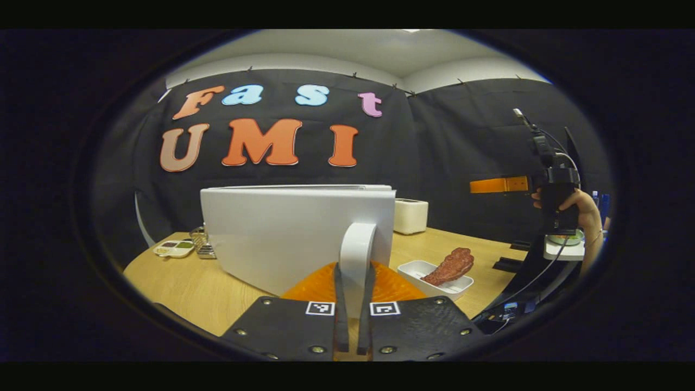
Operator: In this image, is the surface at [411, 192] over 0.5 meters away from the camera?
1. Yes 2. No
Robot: 1. Yes
